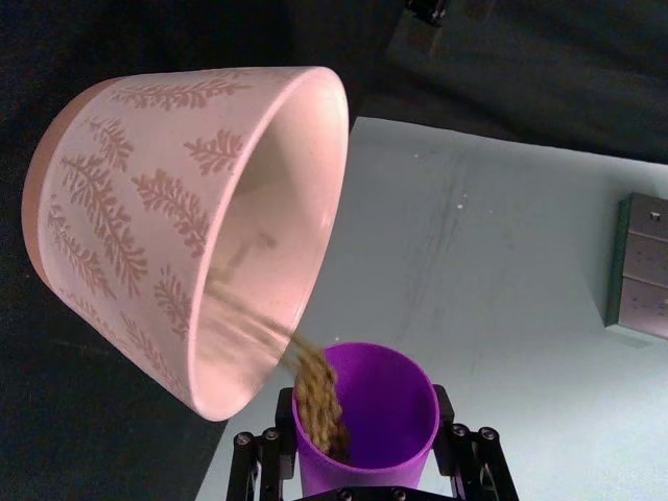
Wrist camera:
The length of the cup near (182,192) is what, in millimetres? Digits only.
133

Looking at the picture, what's the actual width of the cup near (182,192), in millimetres? Digits only.
95

Let me know the depth of the cup near (182,192). (in millimetres) Digits only.
104

